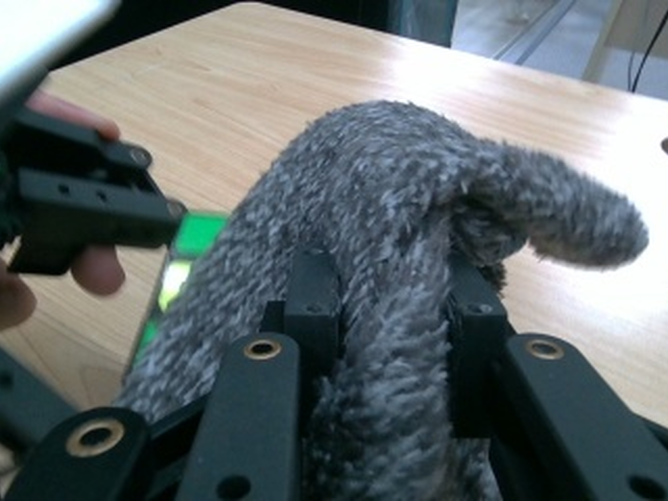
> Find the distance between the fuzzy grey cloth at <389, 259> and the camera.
approximately 8.2 cm
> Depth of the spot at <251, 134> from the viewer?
approximately 36.9 cm
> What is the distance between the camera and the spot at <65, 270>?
approximately 15.3 cm
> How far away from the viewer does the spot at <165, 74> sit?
approximately 45.2 cm
